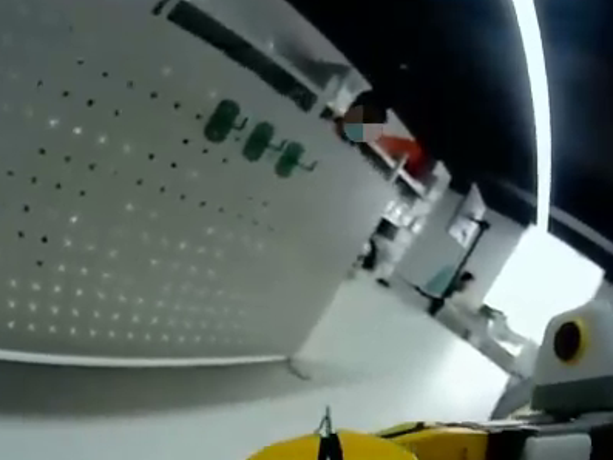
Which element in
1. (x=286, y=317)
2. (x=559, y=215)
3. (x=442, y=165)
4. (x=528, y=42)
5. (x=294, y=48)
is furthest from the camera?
(x=442, y=165)

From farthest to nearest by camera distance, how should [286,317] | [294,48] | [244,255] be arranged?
1. [294,48]
2. [286,317]
3. [244,255]

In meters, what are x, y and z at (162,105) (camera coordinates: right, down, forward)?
(-0.130, -0.116, 0.264)

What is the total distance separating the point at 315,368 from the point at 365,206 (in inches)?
12.98

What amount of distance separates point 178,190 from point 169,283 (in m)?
0.11

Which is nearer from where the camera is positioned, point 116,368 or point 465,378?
point 116,368

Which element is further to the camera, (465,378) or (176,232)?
(465,378)

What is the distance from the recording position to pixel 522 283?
14.563 ft

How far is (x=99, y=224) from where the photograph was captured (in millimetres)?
270

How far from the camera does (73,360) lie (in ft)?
0.97

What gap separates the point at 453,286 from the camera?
2.10 metres

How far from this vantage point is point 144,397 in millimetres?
318

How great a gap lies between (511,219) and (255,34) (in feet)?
16.11

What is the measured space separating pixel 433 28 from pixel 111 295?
3.09 metres

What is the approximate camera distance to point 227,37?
2.19 metres

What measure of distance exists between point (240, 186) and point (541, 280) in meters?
5.53

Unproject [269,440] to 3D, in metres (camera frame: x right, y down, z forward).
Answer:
(-0.051, 0.266, 0.356)

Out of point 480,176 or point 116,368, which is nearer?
point 116,368

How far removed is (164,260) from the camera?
336mm

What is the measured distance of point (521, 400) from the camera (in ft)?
2.54

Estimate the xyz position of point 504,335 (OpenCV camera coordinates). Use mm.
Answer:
(2329, 1174, 3211)

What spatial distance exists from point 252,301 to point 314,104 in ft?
8.32

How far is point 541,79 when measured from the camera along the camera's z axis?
1720mm
